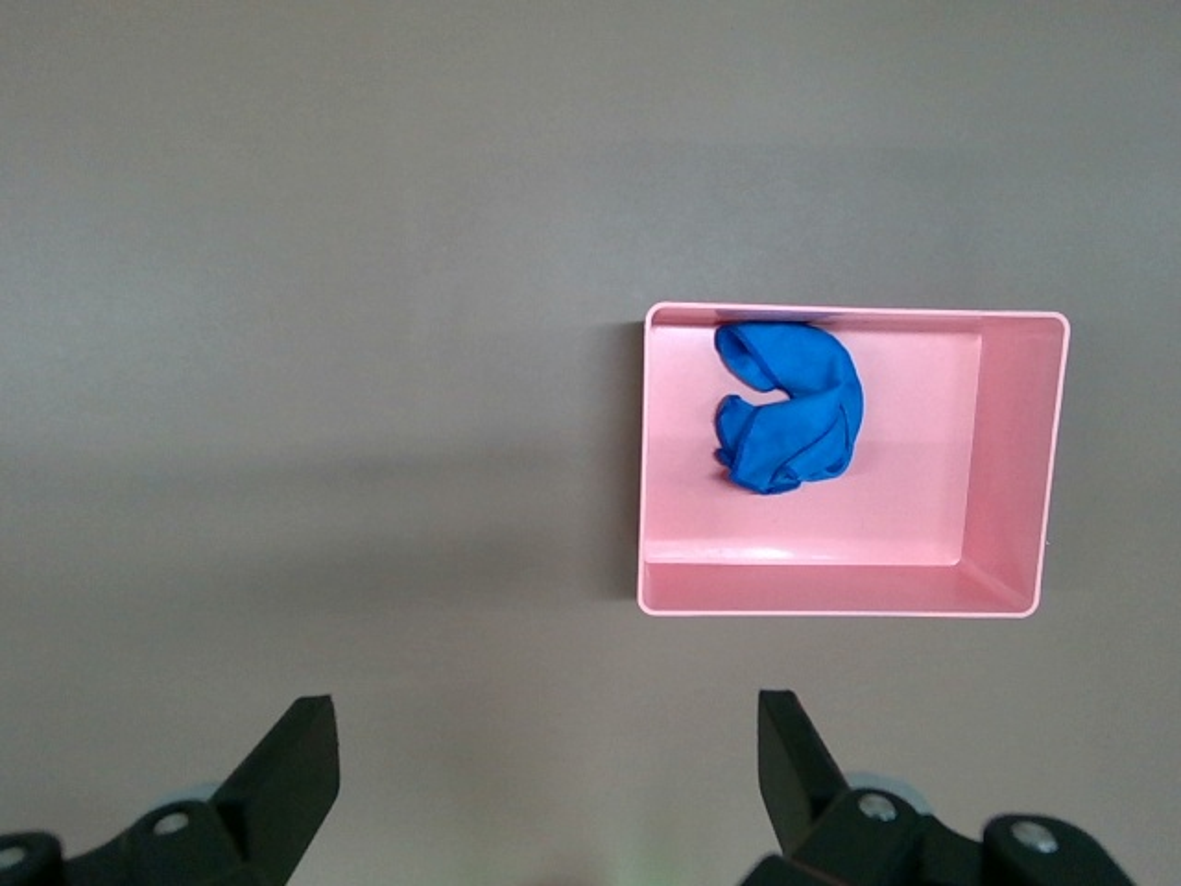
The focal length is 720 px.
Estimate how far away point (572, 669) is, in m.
0.68
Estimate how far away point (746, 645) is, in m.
0.68
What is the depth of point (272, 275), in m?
0.62
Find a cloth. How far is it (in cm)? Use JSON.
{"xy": [794, 442], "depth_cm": 60.7}
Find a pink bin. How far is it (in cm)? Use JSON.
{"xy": [932, 525], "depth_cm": 66.6}
